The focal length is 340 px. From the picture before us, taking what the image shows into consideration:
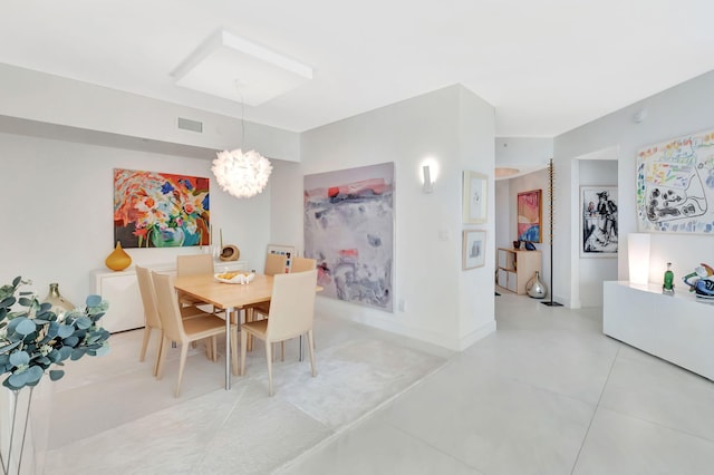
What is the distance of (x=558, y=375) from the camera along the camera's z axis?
2854 mm

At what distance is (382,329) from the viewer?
4.08m

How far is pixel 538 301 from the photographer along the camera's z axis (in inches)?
214

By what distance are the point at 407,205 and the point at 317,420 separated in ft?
7.86

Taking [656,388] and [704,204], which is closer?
[656,388]

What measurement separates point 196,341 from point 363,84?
10.4 feet

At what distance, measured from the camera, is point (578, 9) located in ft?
7.21

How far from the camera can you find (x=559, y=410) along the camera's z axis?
2314 millimetres

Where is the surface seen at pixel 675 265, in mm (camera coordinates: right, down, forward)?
(3163, 283, 3385)

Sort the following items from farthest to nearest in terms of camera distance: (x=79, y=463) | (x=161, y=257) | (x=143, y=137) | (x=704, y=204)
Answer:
(x=161, y=257) → (x=143, y=137) → (x=704, y=204) → (x=79, y=463)

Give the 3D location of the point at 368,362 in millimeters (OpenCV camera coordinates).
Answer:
(107, 1149, 3121)

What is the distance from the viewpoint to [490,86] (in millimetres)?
3408

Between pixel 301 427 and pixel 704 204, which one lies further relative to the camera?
pixel 704 204

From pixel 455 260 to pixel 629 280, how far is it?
204 cm

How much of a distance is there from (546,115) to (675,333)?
2.76 meters

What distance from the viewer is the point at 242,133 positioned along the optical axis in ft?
14.9

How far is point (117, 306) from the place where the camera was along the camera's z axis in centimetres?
392

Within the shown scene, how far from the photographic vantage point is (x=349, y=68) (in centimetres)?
304

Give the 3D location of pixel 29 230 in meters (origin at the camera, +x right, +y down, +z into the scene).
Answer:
(-3.55, -0.08, 3.70)

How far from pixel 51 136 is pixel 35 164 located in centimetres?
37

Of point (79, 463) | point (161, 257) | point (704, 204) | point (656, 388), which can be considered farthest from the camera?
point (161, 257)

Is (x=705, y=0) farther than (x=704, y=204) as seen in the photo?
No

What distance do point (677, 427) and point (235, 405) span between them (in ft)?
9.41
